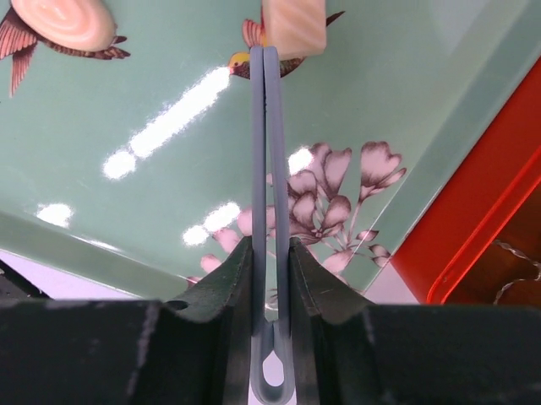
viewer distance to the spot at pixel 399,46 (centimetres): 16
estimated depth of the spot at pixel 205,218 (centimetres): 19
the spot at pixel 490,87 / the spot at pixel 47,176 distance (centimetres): 23
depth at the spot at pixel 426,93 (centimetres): 17
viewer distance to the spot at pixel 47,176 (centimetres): 17
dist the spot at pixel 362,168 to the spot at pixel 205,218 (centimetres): 9
